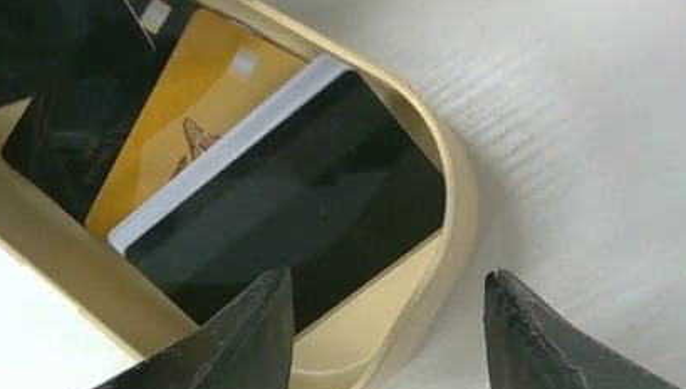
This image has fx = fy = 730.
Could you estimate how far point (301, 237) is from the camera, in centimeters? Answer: 20.9 centimeters or so.
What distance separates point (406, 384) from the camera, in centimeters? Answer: About 21.6 centimeters.
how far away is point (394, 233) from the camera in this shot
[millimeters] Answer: Around 211 millimeters.
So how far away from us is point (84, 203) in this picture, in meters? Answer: Estimated at 0.256 meters.
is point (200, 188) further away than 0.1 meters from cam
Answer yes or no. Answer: yes
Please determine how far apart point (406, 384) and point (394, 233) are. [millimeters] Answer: That's roughly 46 millimeters.
